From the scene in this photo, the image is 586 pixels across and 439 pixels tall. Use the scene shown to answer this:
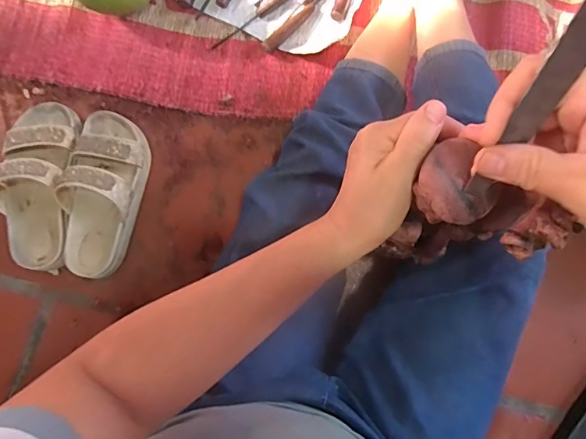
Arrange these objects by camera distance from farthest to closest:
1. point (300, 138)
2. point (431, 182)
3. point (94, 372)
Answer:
point (300, 138) → point (94, 372) → point (431, 182)

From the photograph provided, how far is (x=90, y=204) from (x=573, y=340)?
2.301 feet

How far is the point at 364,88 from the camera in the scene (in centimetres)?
57.0

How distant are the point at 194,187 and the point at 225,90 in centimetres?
15.6

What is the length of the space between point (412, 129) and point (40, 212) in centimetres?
57.9

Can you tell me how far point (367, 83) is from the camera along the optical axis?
57.2cm

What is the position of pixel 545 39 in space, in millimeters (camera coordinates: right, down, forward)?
(400, -285, 642)

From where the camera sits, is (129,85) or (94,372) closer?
(94,372)

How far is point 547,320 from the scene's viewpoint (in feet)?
2.042

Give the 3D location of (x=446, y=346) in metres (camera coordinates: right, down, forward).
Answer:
(0.149, 0.120, 0.422)

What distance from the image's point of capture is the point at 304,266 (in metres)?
0.309

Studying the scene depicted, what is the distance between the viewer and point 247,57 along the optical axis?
2.287ft

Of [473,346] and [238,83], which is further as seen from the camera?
[238,83]

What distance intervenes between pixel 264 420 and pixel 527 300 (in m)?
0.270

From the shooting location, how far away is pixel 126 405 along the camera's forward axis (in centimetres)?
33.1

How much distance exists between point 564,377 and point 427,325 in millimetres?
322

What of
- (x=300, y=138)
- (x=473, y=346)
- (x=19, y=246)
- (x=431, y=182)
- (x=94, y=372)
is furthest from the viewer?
(x=19, y=246)

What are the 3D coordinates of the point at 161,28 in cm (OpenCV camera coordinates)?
(-20.2, -30.5, 72.6)

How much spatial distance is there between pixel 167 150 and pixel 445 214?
52.8 centimetres

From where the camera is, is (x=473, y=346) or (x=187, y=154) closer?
(x=473, y=346)

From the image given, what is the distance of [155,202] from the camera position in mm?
688

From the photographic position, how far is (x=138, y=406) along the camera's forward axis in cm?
33.0

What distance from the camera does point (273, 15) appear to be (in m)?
0.703
